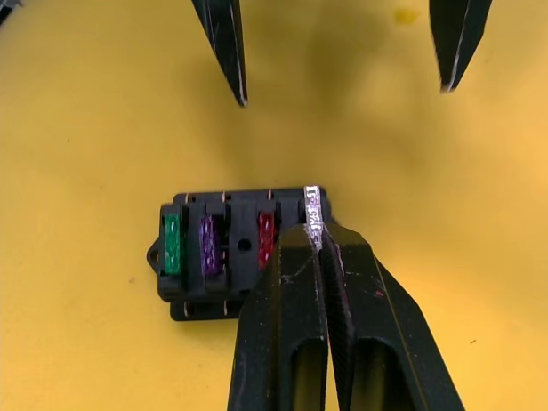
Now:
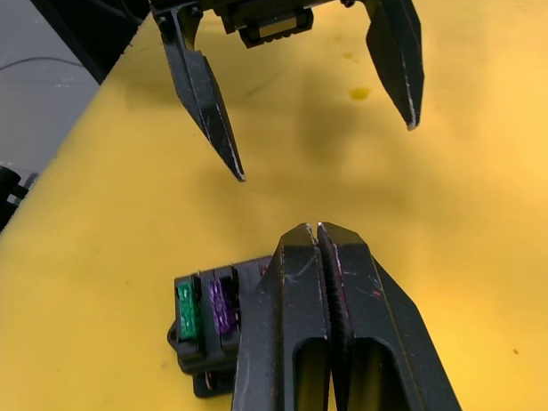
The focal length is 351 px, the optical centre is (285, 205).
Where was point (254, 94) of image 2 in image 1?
out of view
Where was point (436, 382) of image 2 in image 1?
on the gripper
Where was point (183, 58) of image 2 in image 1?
out of view
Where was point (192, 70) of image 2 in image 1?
out of view
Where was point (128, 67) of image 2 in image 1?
out of view
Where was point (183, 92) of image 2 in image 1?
out of view
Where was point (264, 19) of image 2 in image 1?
out of view
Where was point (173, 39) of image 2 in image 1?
out of view
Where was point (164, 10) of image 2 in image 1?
out of view
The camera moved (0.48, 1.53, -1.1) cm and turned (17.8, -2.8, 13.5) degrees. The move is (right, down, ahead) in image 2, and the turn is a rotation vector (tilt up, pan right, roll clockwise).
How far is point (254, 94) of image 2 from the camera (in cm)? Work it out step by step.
Match in image 1: out of view, so can't triangulate
Estimated depth ~ 21.7 cm
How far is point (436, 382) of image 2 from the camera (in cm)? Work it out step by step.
Match in image 1: it moves with the camera, so can't triangulate
Estimated depth ~ 5.6 cm
